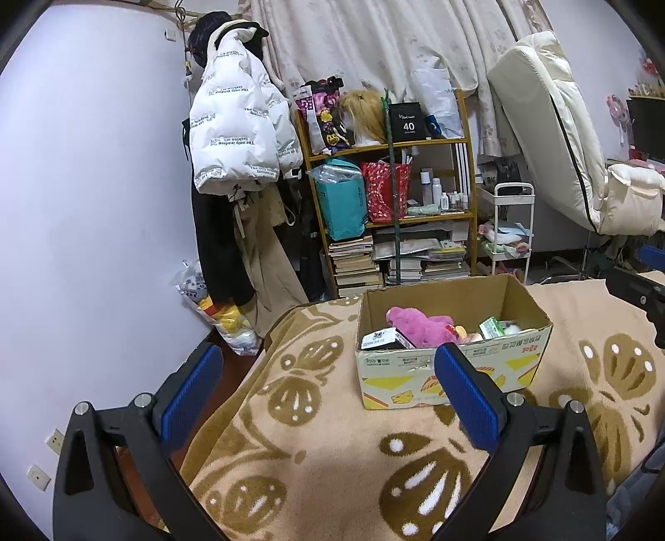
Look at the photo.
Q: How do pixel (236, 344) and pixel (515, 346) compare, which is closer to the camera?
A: Pixel (515, 346)
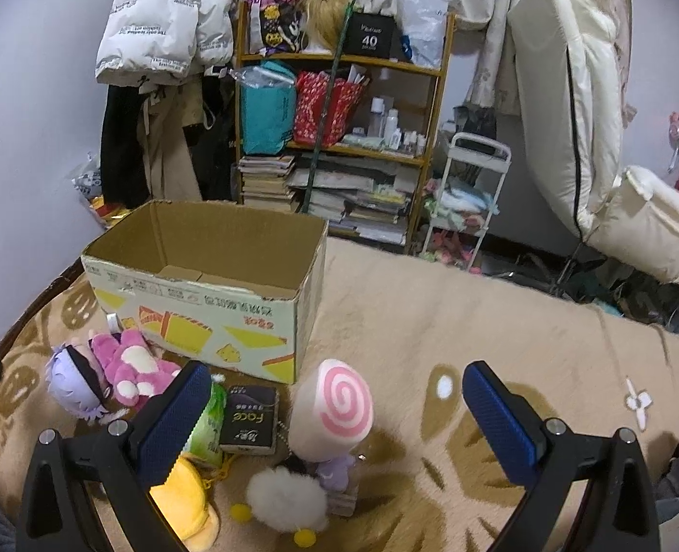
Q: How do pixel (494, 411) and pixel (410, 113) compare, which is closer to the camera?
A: Pixel (494, 411)
